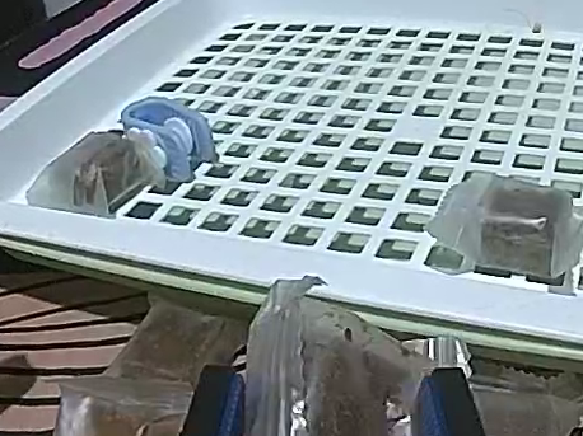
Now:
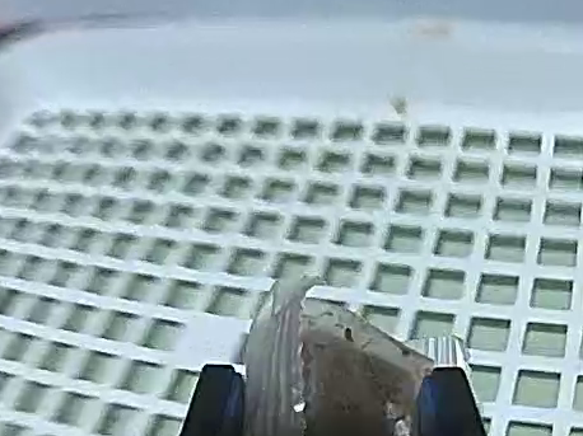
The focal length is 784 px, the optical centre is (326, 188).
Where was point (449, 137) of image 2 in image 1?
[573, 49]
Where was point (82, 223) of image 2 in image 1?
[299, 76]
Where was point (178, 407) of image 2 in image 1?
[404, 160]
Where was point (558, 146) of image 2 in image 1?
out of view
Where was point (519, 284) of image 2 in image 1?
out of view
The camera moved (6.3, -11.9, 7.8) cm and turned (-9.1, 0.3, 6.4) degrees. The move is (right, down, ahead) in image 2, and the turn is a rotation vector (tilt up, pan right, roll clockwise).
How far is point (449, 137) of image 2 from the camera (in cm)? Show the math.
Same point in image 1: (573, 49)
Lens distortion: too large to triangulate
Depth ~ 26.5 cm
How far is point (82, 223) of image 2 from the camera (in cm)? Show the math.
Same point in image 1: (299, 76)
Lens distortion: too large to triangulate
Depth ~ 26.9 cm
